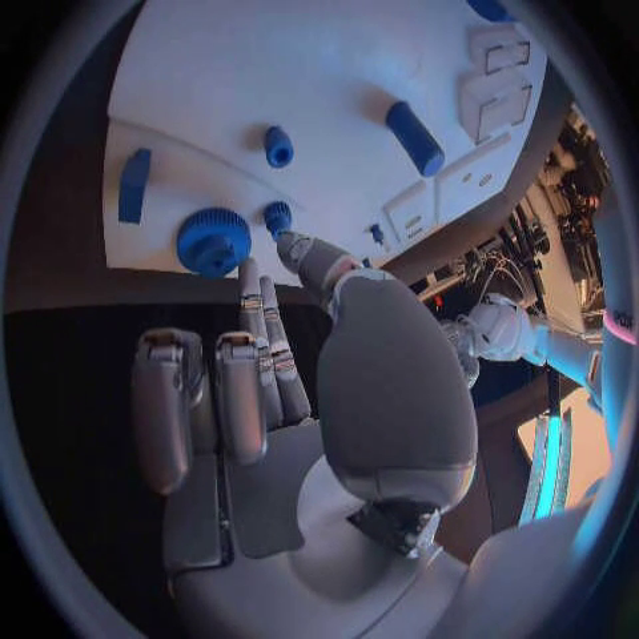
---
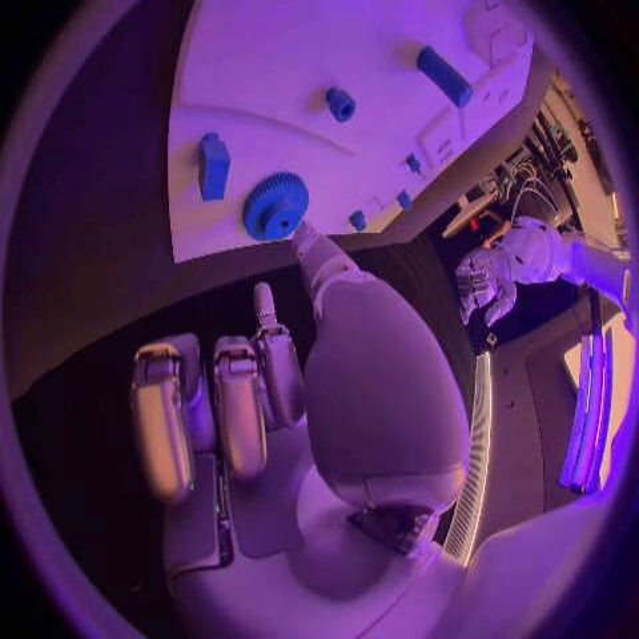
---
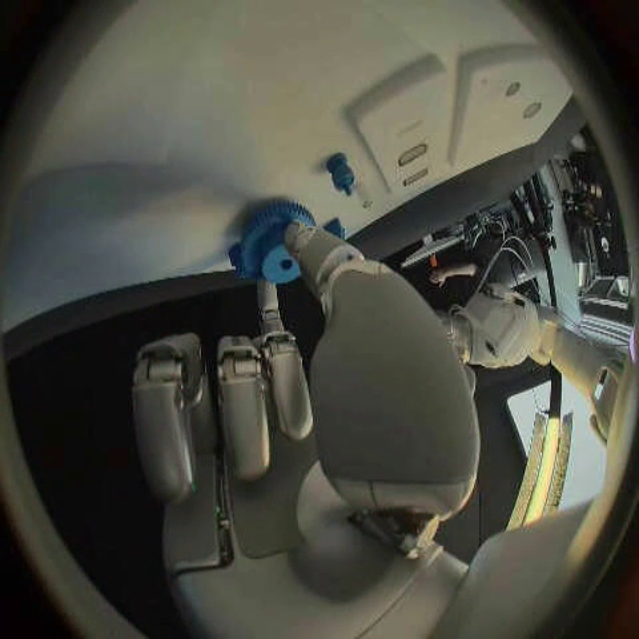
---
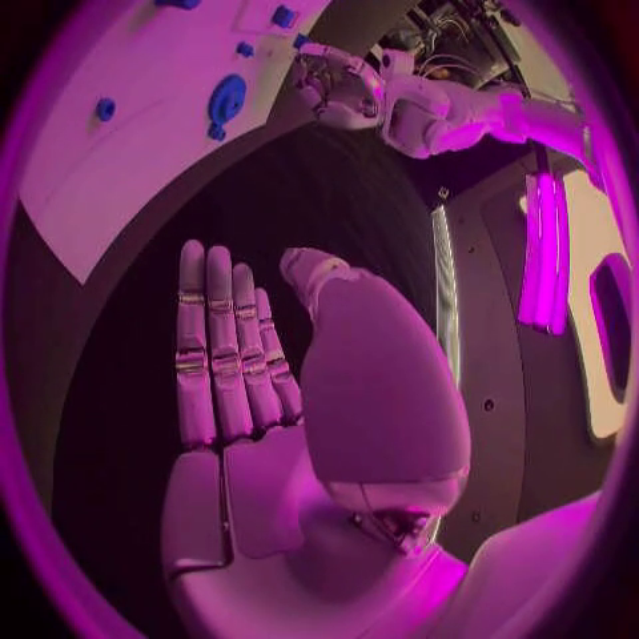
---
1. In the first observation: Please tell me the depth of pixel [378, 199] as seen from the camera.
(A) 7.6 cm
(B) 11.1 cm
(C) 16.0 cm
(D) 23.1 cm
(C) 16.0 cm
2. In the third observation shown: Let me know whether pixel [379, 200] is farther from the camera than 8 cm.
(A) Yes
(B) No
(A) Yes
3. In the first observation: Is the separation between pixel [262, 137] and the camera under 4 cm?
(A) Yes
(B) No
(B) No
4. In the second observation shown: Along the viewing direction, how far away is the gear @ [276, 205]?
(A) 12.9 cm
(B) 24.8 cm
(A) 12.9 cm
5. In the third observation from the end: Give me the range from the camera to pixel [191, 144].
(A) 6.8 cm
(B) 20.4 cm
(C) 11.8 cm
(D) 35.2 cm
(A) 6.8 cm
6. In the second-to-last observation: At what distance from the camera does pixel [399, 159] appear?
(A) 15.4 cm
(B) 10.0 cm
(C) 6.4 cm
(B) 10.0 cm
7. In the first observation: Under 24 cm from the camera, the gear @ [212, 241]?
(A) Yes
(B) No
(A) Yes
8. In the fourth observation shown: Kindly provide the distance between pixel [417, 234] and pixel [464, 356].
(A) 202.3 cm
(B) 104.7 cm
(B) 104.7 cm
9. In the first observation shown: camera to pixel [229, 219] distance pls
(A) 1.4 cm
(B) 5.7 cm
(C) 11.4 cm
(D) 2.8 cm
(C) 11.4 cm
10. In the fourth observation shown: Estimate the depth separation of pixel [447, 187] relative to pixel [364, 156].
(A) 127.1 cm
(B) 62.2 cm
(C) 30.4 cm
(B) 62.2 cm
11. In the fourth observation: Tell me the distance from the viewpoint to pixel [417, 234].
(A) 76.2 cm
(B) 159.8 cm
(B) 159.8 cm
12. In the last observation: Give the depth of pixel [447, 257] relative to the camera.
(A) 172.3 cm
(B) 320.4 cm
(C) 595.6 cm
(A) 172.3 cm
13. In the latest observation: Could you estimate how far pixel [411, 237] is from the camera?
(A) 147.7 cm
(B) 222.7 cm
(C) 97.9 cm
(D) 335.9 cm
(A) 147.7 cm
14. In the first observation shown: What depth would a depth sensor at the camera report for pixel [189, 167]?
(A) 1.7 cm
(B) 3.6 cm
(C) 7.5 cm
(C) 7.5 cm
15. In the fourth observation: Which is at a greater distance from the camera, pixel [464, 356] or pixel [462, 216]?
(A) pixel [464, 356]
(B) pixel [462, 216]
(B) pixel [462, 216]
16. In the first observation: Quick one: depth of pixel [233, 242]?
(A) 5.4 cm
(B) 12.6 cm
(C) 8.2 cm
(B) 12.6 cm
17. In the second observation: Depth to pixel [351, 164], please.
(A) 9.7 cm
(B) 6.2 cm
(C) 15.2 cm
(C) 15.2 cm
